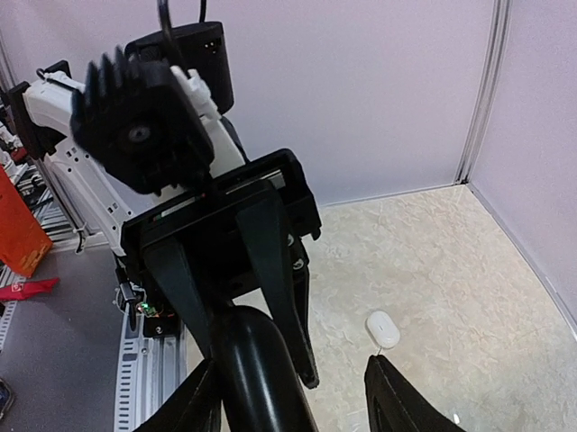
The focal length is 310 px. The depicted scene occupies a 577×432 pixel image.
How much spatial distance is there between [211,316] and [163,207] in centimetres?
6.3

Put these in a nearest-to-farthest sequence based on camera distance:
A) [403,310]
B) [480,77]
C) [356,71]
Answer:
1. [403,310]
2. [356,71]
3. [480,77]

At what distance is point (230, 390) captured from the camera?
0.08 meters

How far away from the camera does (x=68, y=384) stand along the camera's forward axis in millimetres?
389

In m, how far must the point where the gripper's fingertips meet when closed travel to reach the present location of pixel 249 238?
0.06

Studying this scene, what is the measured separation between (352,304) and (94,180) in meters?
0.46

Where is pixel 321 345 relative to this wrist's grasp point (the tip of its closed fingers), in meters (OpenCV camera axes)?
(0.048, 0.154, 0.362)

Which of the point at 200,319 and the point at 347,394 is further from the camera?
the point at 347,394

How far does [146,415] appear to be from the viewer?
0.37m

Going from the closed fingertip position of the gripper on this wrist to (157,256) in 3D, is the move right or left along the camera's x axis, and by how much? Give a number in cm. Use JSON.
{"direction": "left", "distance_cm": 6.0}

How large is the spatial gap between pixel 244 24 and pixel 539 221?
70.9 centimetres

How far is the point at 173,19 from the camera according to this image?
418mm

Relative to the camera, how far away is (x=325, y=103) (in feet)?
1.91

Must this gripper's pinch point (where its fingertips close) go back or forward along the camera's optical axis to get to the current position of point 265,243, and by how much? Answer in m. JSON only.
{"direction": "forward", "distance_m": 0.030}

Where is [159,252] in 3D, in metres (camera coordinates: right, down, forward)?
(-0.058, 0.017, 0.129)

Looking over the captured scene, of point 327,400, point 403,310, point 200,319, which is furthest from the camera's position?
point 403,310

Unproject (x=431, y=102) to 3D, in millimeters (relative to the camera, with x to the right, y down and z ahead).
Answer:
(319, -255, 614)

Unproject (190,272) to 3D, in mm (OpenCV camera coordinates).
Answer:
(-42, 24, 123)

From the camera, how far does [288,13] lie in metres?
0.45

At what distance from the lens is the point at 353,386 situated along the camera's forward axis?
15.77 inches

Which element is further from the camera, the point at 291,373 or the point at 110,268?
the point at 110,268

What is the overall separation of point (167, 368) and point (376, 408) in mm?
457

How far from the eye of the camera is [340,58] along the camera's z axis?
52.1cm

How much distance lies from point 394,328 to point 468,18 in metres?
0.64

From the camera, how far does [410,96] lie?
59.8 cm

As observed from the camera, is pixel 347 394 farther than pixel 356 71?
No

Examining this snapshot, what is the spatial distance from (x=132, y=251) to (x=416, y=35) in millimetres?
618
